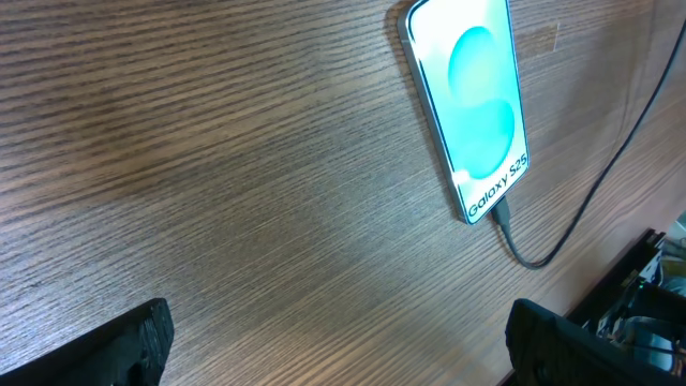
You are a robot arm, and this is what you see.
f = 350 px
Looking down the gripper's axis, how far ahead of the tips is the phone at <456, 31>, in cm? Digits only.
11.6
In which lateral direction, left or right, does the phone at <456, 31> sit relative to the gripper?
right
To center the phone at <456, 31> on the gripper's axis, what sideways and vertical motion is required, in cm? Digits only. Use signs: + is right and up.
(5.6, 6.9)
